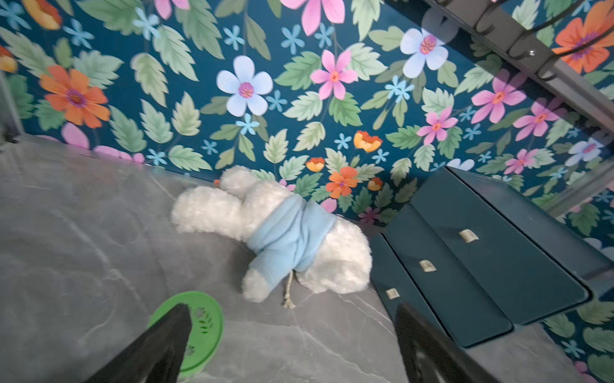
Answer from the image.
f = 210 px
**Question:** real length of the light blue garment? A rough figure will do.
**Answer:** 13cm

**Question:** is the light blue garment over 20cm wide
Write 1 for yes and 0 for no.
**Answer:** 0

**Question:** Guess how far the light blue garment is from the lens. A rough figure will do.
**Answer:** 30cm

